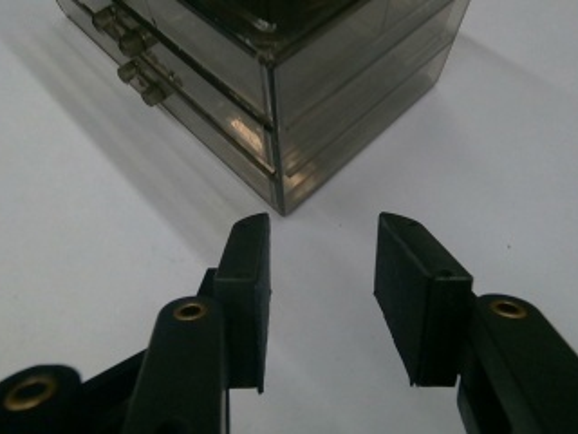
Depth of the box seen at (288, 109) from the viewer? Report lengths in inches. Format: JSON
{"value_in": 5.6}
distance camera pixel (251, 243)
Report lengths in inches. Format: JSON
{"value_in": 3.4}
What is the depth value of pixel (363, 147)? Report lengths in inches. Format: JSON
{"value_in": 8.8}
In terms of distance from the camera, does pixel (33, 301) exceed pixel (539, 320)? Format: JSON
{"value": true}
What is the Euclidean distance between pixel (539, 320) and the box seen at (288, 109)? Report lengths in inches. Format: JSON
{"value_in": 4.1}
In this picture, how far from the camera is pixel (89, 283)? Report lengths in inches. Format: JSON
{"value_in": 7.8}
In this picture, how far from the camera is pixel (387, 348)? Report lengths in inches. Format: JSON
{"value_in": 7.1}
